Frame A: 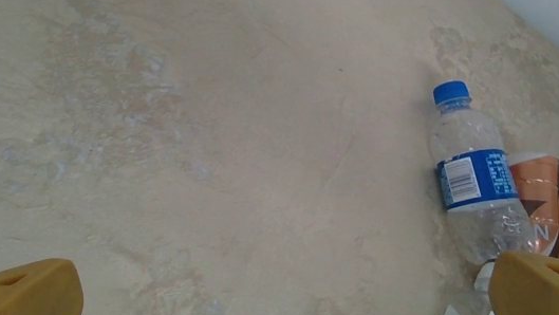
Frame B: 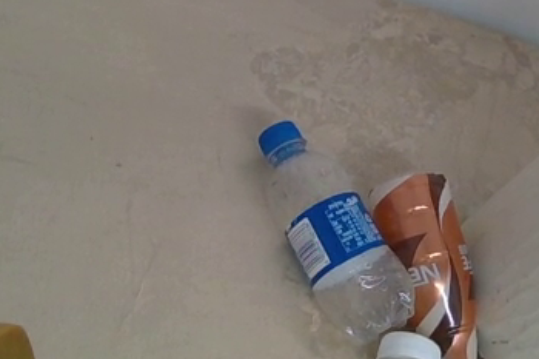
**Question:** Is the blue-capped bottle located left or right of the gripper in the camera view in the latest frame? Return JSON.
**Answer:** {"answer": "right"}

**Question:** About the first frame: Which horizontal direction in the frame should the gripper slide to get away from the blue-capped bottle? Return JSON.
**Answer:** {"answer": "left"}

